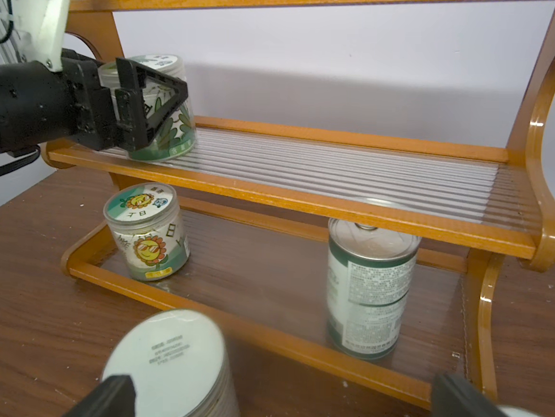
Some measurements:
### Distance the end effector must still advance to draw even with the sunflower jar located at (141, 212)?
Roughly 10.4 inches.

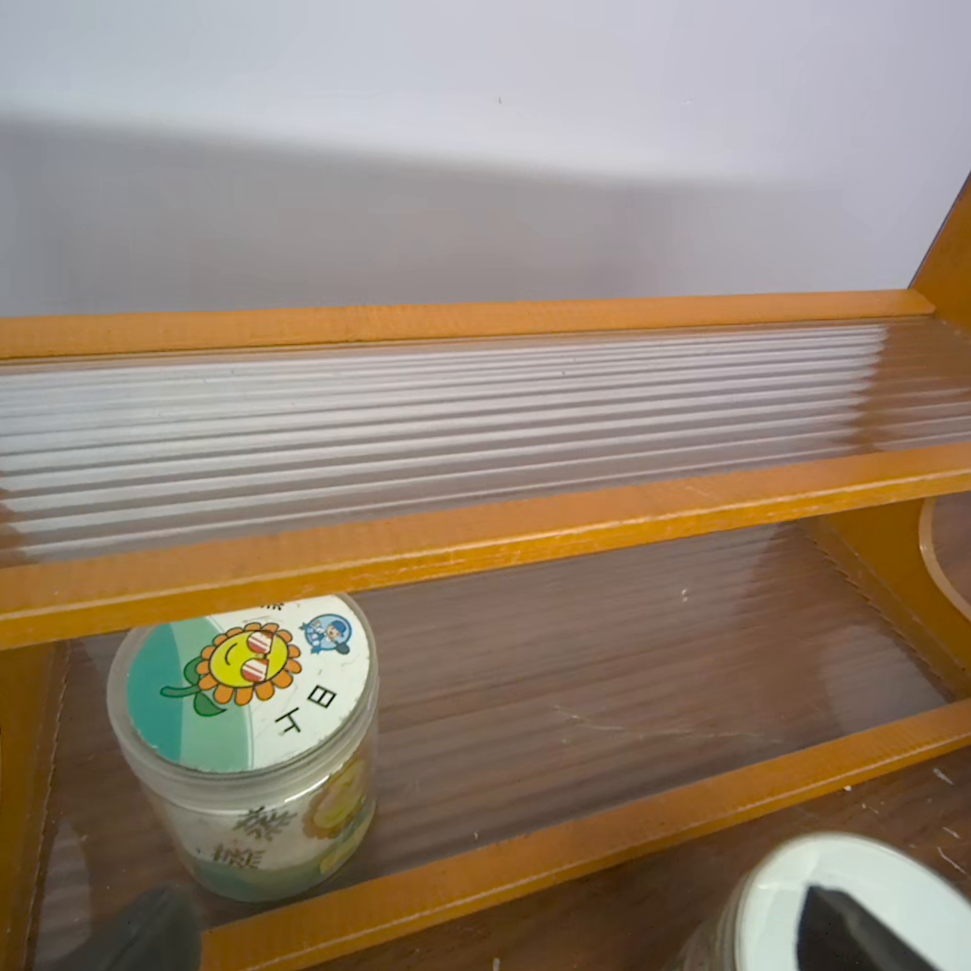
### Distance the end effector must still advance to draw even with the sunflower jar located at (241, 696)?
Roughly 3.7 inches.

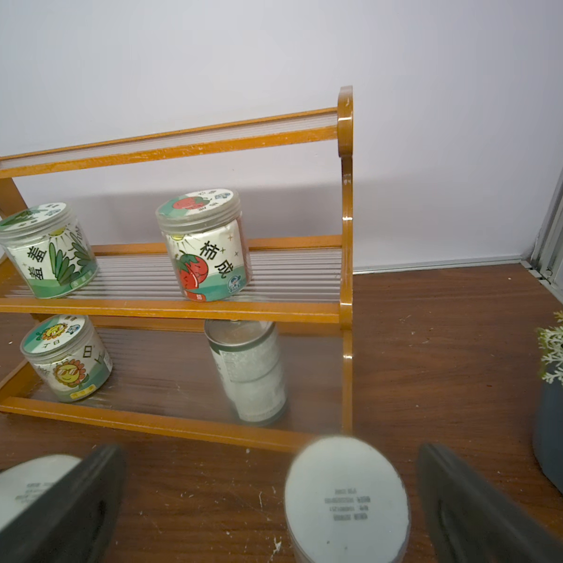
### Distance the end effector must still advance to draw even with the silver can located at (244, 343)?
Roughly 7.4 inches.

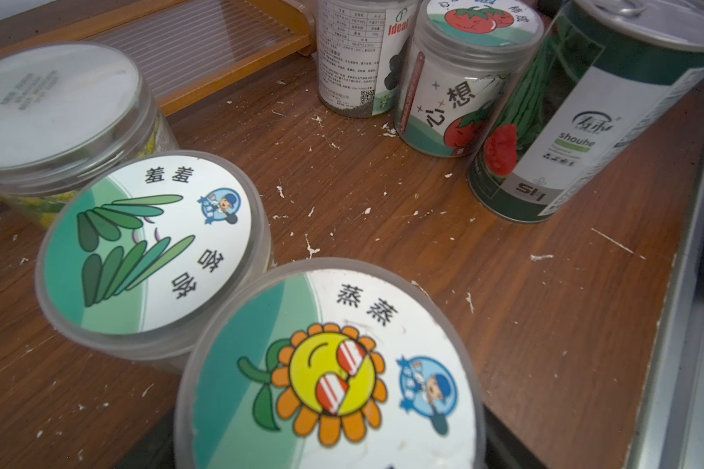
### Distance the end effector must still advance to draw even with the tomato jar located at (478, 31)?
Roughly 6.4 inches.

